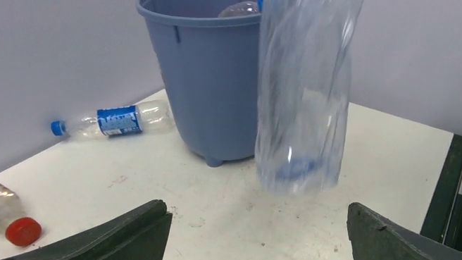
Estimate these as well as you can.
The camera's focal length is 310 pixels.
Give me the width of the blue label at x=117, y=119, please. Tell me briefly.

My estimate is 7.4 cm.

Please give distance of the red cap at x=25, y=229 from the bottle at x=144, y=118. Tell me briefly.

Best guess: 30.4 cm.

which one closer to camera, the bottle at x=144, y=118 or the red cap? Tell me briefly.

Looks like the red cap.

